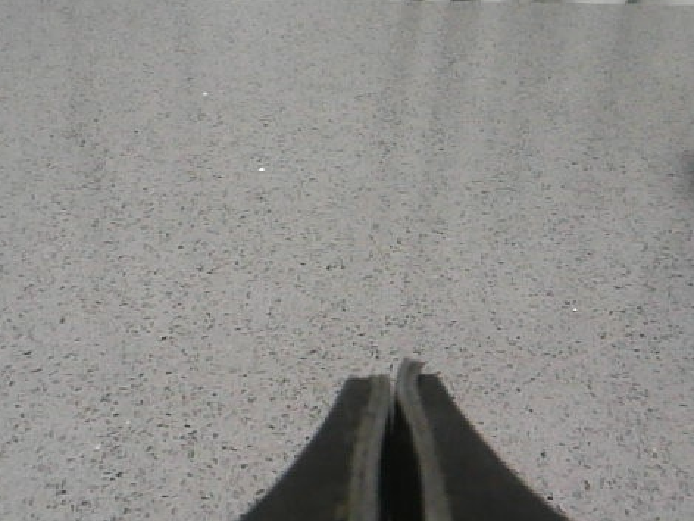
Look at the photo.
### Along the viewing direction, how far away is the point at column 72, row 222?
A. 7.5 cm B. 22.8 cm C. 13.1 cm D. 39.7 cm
D. 39.7 cm

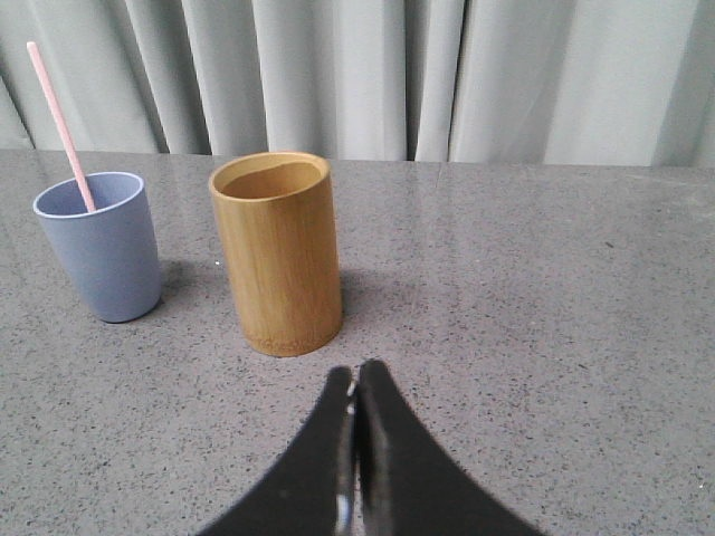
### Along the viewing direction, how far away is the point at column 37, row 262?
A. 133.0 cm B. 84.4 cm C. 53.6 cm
C. 53.6 cm

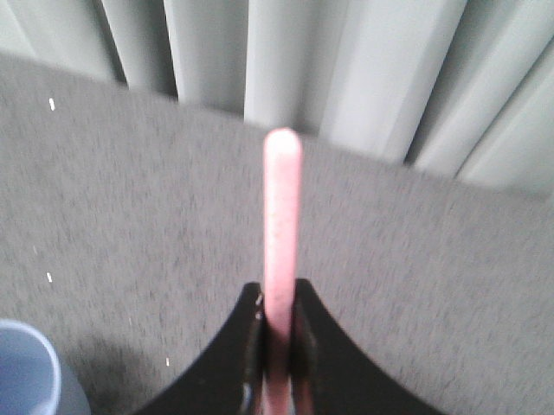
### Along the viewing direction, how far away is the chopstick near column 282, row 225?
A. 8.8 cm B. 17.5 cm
A. 8.8 cm

